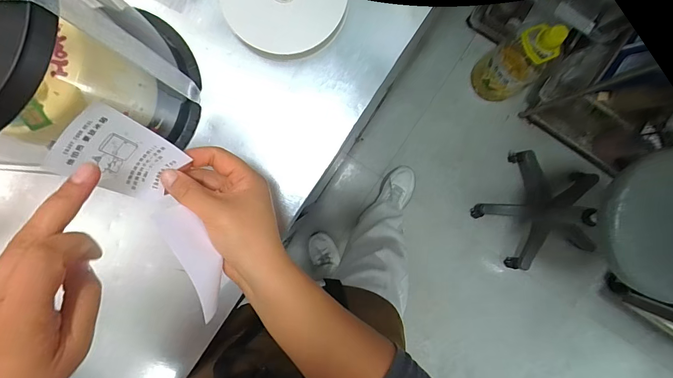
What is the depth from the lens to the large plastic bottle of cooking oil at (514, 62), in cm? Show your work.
Edges: (476, 94), (566, 25)
Actual span across the view ≈ 34.3 cm
Span in the image = √((566 - 476)² + (94 - 25)²) = 113 px
Focal length ≈ 340 px
Depth = focal length × actual span / span in the image = 340 × 34.3 / 113 = 103.2 cm
